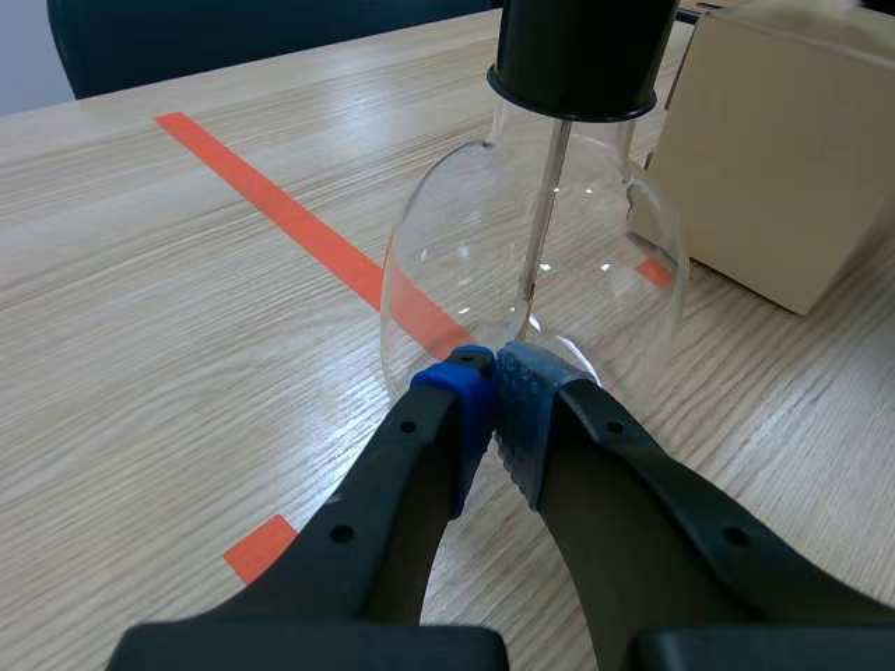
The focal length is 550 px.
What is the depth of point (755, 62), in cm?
21.6
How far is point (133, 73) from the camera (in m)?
0.43
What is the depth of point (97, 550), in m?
0.16
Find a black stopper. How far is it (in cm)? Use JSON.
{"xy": [576, 59], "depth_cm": 11.4}
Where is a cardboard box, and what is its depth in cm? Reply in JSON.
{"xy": [772, 164], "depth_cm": 22.8}
